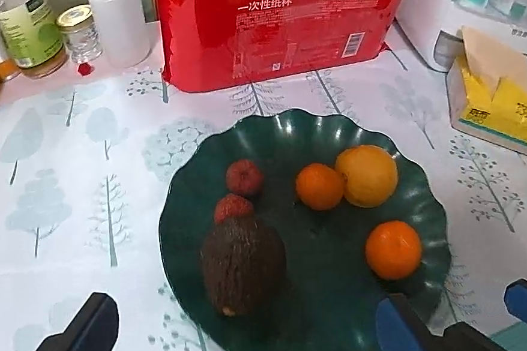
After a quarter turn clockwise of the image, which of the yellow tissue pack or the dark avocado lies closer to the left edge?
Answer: the dark avocado
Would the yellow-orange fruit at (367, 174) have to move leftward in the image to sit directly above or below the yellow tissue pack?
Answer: no
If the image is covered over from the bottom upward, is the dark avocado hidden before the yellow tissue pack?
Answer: yes
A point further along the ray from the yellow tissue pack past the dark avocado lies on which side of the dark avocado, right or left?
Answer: left
